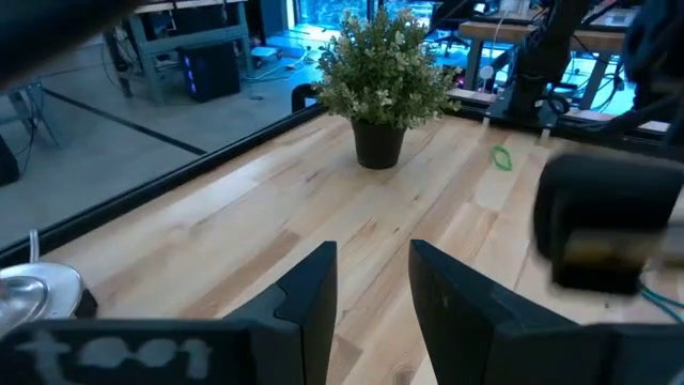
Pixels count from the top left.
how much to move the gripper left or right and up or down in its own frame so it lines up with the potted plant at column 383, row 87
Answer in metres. right 0.036 / up 0.036
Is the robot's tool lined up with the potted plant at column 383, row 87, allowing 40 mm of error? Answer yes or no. No.
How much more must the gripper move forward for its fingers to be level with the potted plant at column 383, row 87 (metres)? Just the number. 0.353
